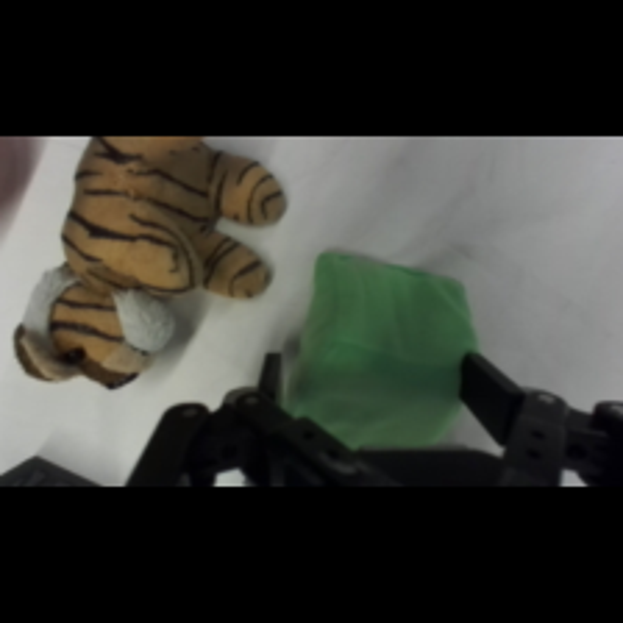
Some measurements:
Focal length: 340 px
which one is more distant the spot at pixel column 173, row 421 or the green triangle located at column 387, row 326 The green triangle located at column 387, row 326.
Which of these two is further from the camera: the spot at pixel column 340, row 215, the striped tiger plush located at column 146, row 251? The spot at pixel column 340, row 215.
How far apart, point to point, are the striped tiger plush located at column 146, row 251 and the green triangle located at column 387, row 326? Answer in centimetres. 9.8 cm.
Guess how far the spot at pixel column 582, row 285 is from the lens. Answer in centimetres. 18.3 cm.
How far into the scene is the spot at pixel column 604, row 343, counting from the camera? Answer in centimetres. 18.5 cm.
